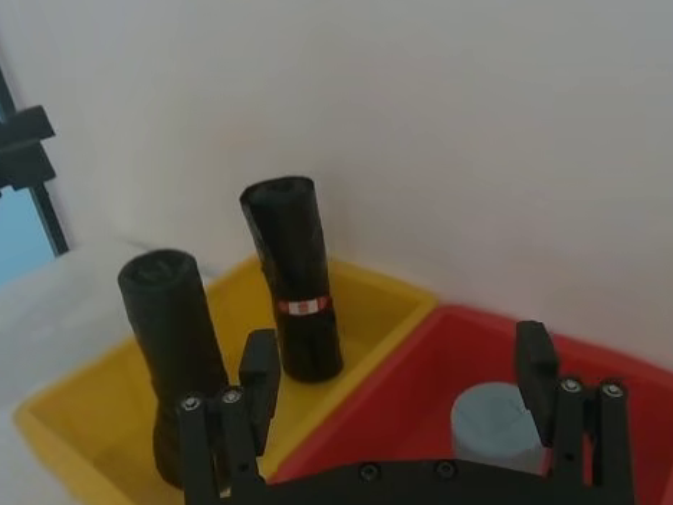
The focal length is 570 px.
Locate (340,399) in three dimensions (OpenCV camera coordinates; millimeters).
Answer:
(3, 85, 335)

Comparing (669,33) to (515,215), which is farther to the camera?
(515,215)

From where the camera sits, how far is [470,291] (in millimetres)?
399

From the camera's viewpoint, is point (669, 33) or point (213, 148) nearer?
point (669, 33)

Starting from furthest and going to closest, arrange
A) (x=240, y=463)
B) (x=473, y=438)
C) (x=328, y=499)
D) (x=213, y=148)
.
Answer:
(x=213, y=148), (x=473, y=438), (x=240, y=463), (x=328, y=499)

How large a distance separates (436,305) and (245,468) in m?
0.284

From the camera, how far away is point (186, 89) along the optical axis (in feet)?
1.621

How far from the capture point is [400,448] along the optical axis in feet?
1.217

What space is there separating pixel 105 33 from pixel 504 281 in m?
0.427

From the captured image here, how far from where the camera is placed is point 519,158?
0.330 metres

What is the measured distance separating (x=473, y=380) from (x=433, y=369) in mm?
33

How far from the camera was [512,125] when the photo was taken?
323 millimetres

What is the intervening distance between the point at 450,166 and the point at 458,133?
0.079 ft

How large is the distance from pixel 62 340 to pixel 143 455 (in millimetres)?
186

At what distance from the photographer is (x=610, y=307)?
0.335 metres

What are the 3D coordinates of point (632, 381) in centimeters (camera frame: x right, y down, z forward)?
(17.2, 7.5, 32.1)

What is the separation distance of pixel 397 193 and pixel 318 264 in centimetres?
7.5

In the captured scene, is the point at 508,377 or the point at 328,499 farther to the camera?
the point at 508,377

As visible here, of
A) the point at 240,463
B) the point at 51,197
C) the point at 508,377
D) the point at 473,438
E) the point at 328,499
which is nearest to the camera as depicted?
the point at 328,499

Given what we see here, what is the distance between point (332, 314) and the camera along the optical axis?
42.3cm

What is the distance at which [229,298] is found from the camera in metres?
0.467

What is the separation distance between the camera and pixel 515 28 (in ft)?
0.965

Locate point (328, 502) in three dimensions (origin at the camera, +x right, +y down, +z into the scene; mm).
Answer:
(-1, 47, 109)
